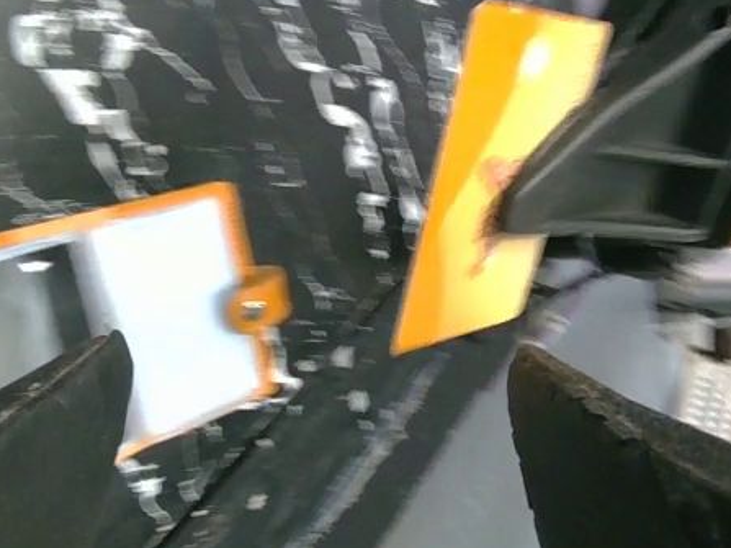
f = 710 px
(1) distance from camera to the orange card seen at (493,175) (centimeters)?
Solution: About 17.9 cm.
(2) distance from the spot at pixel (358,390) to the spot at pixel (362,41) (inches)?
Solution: Around 8.2 in.
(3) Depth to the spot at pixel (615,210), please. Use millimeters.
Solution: 212 mm.
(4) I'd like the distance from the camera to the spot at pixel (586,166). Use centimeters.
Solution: Somewhere near 19.1 cm.
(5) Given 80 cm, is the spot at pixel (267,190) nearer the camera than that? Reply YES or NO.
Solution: YES.
